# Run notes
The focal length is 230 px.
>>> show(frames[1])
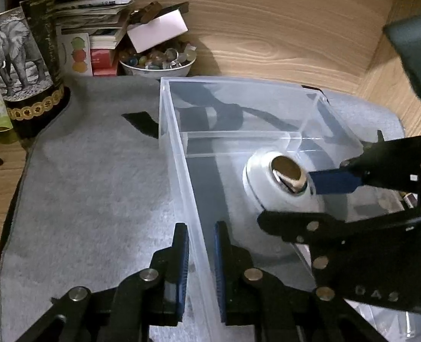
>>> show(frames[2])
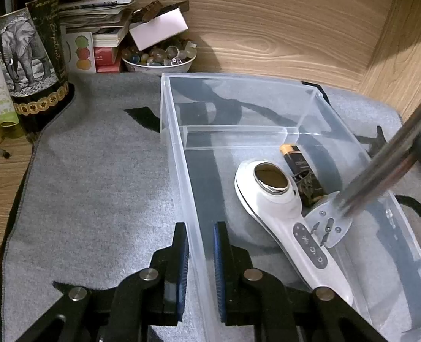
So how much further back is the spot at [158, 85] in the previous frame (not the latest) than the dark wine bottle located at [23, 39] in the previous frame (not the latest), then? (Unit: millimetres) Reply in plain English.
145 mm.

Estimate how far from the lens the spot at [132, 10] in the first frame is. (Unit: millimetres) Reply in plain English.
Depth: 275 mm.

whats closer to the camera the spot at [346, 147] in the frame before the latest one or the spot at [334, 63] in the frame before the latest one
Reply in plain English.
The spot at [346, 147] in the frame before the latest one is the nearer one.

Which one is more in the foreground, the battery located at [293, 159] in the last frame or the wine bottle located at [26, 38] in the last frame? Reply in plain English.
That's the wine bottle.

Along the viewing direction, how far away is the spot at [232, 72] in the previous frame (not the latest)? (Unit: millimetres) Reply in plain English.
I'd estimate 397 mm.

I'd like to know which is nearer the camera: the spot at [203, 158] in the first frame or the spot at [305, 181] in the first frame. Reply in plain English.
It looks like the spot at [305, 181] in the first frame is nearer.

